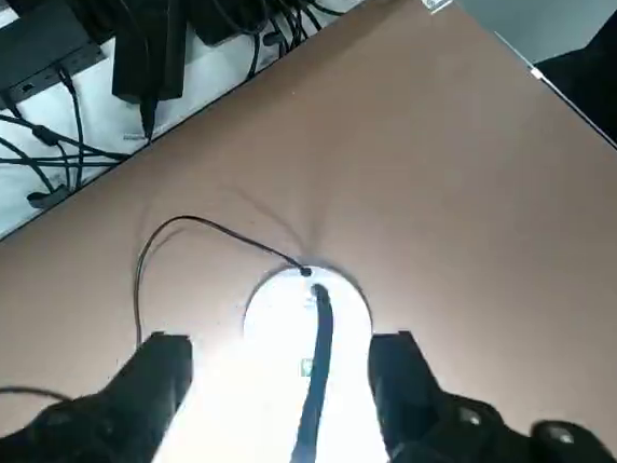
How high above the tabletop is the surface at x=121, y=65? 0.033 m
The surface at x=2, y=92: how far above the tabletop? 0.019 m
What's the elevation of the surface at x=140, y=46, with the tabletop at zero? 0.046 m
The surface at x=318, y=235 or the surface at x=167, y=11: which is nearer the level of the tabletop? the surface at x=318, y=235
